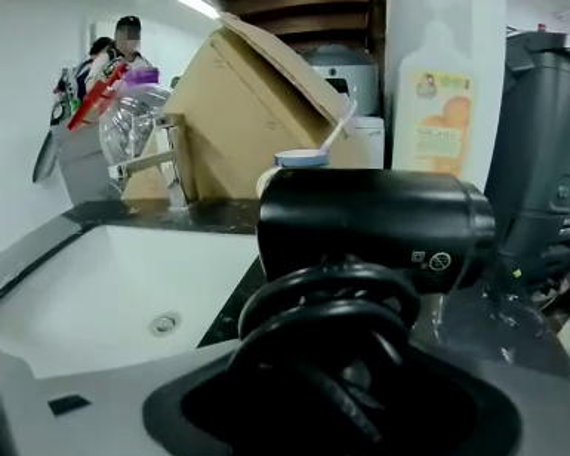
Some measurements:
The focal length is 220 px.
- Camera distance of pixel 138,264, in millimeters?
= 287
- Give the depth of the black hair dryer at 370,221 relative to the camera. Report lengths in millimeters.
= 108
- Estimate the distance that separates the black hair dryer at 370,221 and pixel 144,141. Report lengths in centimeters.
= 74.8
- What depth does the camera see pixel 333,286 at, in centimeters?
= 8.6
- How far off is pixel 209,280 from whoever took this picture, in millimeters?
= 237
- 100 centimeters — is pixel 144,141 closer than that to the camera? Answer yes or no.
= Yes
